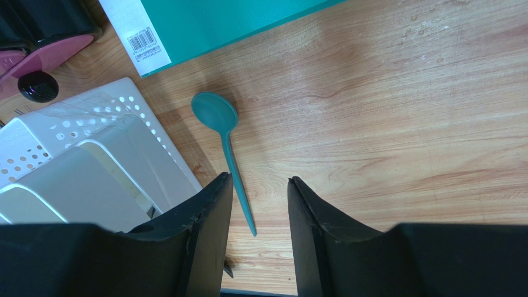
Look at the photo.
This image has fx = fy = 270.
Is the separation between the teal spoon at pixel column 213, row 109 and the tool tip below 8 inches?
Yes.
